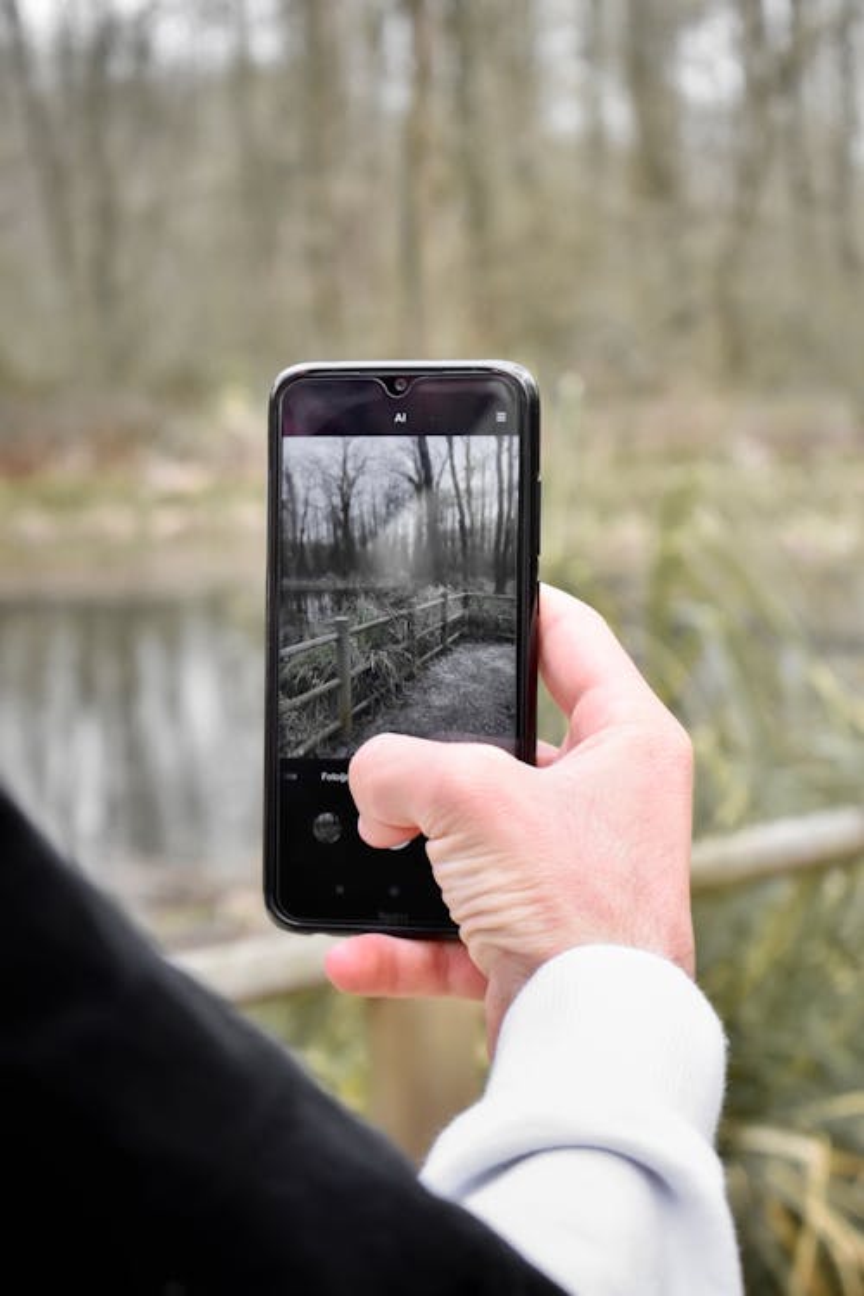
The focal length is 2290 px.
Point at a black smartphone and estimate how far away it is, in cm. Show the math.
Location: (389, 610)
Endpoints: (343, 932), (431, 367)
Apparent span = sqrt((431 - 343)**2 + (932 - 367)**2) = 572 px
True span ~ 15.6 cm
Distance = focal length * true span / apparent span = 2290 * 15.6 / 572 = 62.5 cm
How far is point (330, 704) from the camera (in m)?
0.626
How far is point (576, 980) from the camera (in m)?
0.514
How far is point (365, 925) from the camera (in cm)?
63.6
